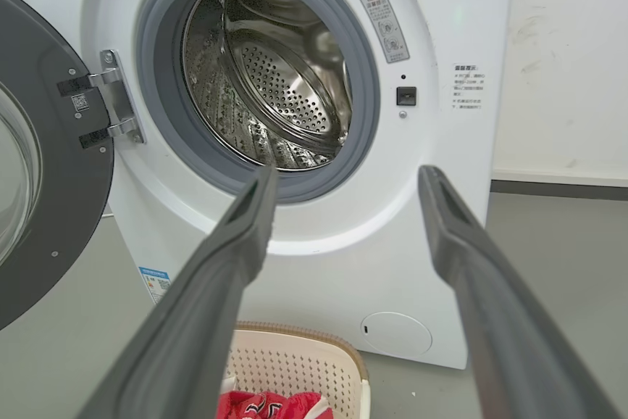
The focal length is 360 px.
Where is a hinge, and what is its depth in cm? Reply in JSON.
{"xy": [107, 80], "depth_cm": 49.6}
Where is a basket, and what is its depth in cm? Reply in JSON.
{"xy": [287, 359], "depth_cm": 55.2}
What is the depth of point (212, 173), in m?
0.55
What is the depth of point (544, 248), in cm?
84.7
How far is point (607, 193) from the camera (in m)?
0.96
